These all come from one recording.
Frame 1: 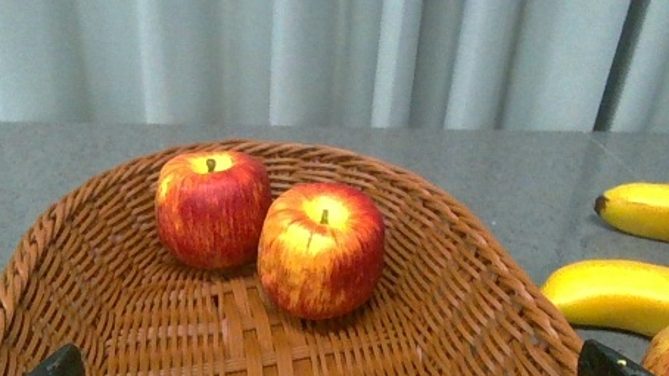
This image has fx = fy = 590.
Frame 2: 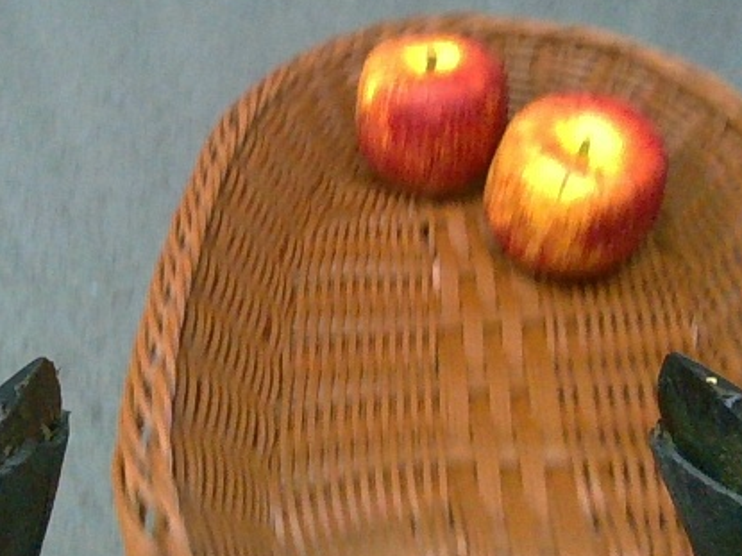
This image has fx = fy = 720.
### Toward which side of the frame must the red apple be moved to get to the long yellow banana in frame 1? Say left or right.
right

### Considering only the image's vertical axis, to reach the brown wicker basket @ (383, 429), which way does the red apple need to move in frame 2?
down

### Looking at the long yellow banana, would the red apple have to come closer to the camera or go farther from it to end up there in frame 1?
farther

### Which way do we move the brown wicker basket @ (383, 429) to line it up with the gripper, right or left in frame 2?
left

